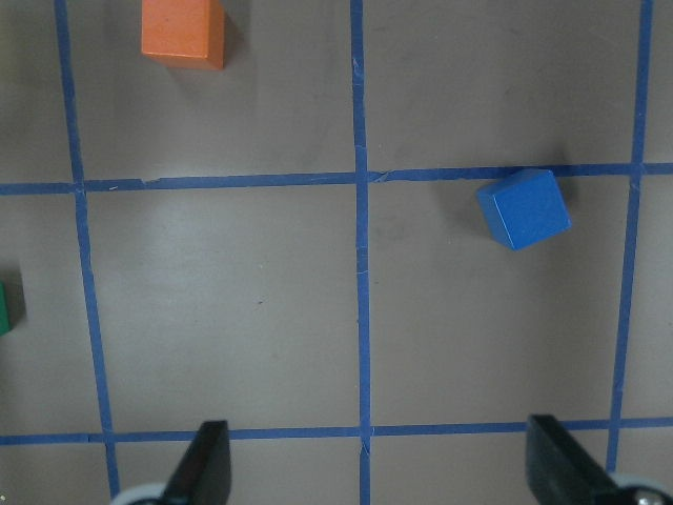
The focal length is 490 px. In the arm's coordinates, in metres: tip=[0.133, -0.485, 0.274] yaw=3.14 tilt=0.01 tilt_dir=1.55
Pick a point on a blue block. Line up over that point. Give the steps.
Blue block: pixel (522, 205)
Where the gripper would land: (352, 280)
Offset right in the image ~ 0.130 m
Offset up in the image ~ 0.064 m
Image right, in the arm's axes = (cos(yaw), sin(yaw)) = (cos(3.14), sin(3.14)) = (-1.000, 0.002)
Image up, in the arm's axes = (-sin(yaw), cos(yaw)) = (-0.002, -1.000)
Move = offset right * image right + offset up * image up = 0.130 * (-1.000, 0.002) + 0.064 * (-0.002, -1.000) = (-0.130, -0.064) m
New position = tip + move = (0.133, -0.485) + (-0.130, -0.064) = (0.003, -0.549) m
Distance to move = sqrt((-0.130)**2 + (-0.064)**2) = 0.145 m
Lined up to begin with (within 0.02 m)? 0.145 >= 0.02, so no
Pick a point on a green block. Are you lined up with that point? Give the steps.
Green block: pixel (3, 302)
Where the gripper would land: (352, 280)
Offset right in the image ~ -0.314 m
Offset up in the image ~ -0.012 m
Image right, in the arm's axes = (cos(yaw), sin(yaw)) = (cos(3.14), sin(3.14)) = (-1.000, 0.002)
Image up, in the arm's axes = (-sin(yaw), cos(yaw)) = (-0.002, -1.000)
Move = offset right * image right + offset up * image up = -0.314 * (-1.000, 0.002) + (-0.012) * (-0.002, -1.000) = (0.314, 0.011) m
New position = tip + move = (0.133, -0.485) + (0.314, 0.011) = (0.447, -0.474) m
Distance to move = sqrt(0.314**2 + 0.011**2) = 0.314 m
Lined up (within 0.02 m)? 0.314 >= 0.02, so no
